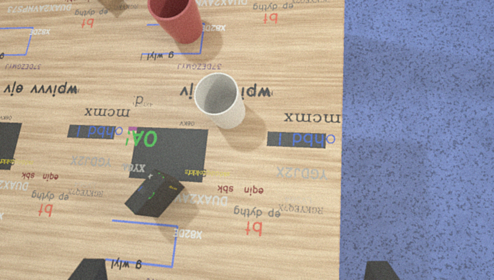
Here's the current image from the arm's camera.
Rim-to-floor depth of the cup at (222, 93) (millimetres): 67
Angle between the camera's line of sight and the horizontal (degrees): 72
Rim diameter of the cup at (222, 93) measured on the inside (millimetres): 53
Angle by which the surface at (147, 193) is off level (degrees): 1
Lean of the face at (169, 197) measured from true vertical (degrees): 0
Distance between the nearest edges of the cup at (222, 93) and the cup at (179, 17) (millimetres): 95
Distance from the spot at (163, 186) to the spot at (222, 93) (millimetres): 153
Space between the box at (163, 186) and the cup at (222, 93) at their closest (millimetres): 89
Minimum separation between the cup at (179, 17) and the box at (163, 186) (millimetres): 198
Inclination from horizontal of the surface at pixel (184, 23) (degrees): 87
